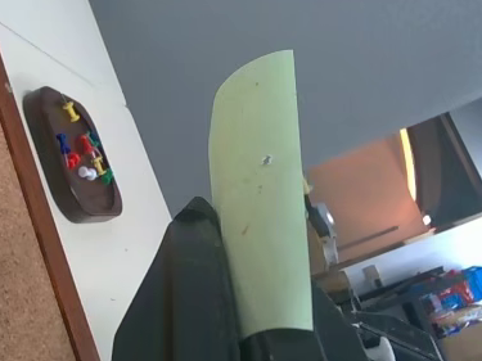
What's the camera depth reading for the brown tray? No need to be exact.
30 centimeters
